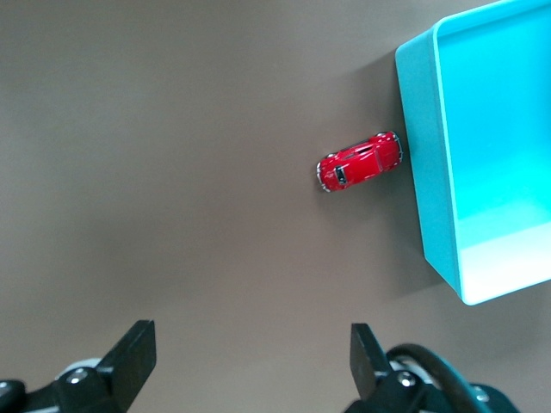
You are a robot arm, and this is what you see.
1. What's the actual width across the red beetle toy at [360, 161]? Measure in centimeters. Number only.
4.4
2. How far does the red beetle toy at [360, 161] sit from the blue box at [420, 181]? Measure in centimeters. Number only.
8.6
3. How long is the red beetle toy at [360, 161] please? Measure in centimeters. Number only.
10.9
